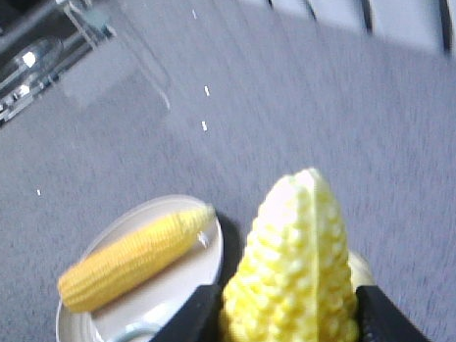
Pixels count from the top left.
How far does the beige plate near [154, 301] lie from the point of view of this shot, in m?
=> 0.479m.
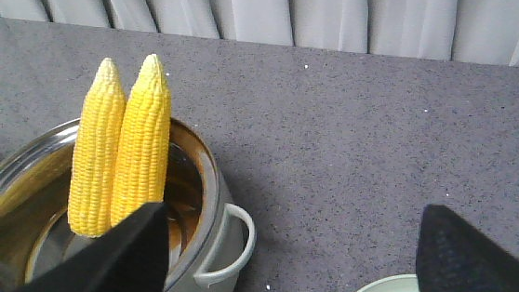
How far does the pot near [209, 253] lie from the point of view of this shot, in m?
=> 0.382m.
